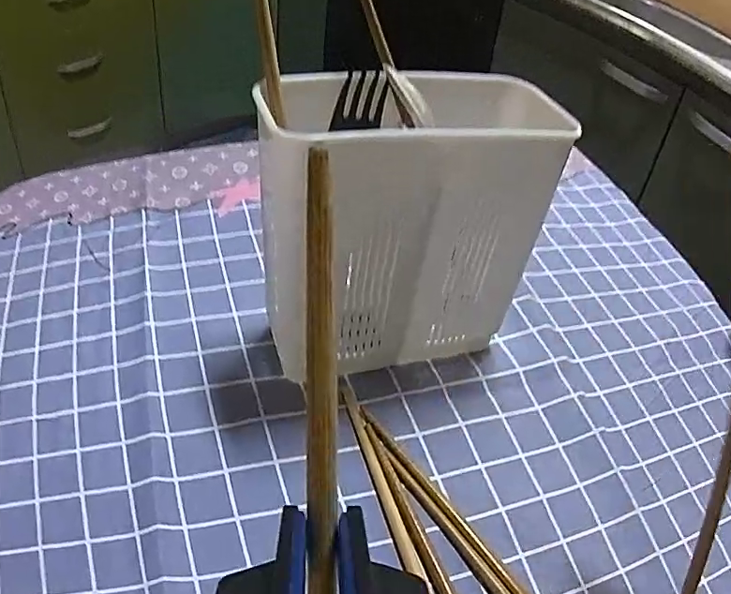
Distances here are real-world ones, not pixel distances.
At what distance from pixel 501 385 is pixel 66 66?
1578 mm

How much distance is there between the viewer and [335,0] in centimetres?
142.3

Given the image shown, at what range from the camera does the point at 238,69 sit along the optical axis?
1764 millimetres

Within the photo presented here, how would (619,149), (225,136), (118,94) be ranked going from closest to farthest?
1. (619,149)
2. (118,94)
3. (225,136)

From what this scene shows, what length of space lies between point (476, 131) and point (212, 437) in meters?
0.202

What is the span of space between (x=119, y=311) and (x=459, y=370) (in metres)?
0.220

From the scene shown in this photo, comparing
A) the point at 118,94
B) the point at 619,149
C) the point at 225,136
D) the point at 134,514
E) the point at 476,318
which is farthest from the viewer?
the point at 225,136

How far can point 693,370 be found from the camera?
374 mm

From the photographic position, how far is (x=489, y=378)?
34.4cm

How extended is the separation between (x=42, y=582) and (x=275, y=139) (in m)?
0.229

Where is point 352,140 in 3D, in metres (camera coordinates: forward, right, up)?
(0.217, -0.004, 0.061)

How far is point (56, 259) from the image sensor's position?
0.384 meters

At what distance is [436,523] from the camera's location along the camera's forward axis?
0.270 meters

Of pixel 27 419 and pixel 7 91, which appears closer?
pixel 27 419

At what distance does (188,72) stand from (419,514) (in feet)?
5.620

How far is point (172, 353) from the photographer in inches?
13.01

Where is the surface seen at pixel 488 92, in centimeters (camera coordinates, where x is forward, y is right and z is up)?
(28.8, 6.6, 10.9)

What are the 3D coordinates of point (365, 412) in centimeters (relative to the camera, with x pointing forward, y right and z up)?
(31.4, 0.0, -6.3)

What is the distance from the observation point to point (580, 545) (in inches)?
10.61

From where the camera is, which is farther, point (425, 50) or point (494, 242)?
point (425, 50)

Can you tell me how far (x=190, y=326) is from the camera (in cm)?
34.8

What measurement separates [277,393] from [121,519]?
112mm

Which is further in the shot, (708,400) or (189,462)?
(708,400)
